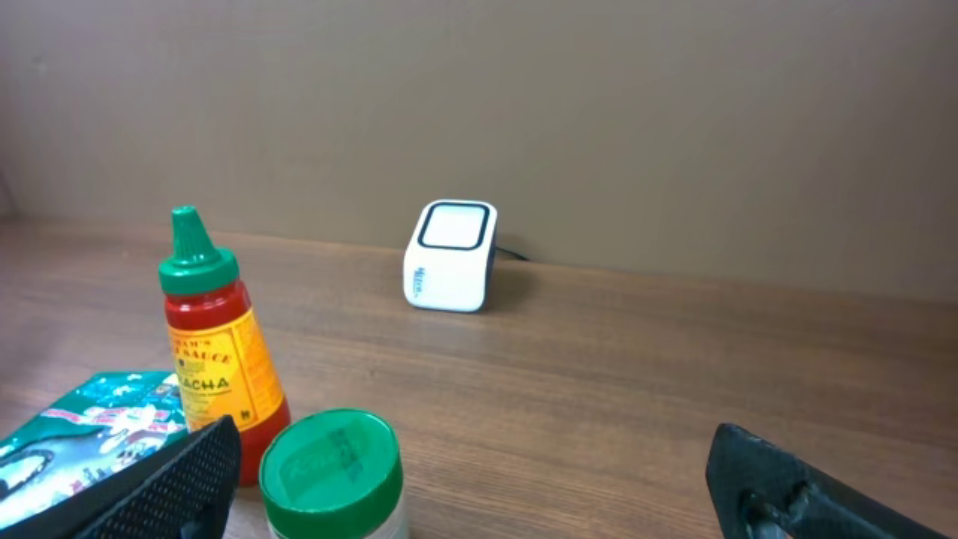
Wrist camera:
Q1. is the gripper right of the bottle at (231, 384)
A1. Yes.

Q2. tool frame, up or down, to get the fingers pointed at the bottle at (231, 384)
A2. down

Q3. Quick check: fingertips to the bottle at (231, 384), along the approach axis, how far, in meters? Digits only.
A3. 0.157

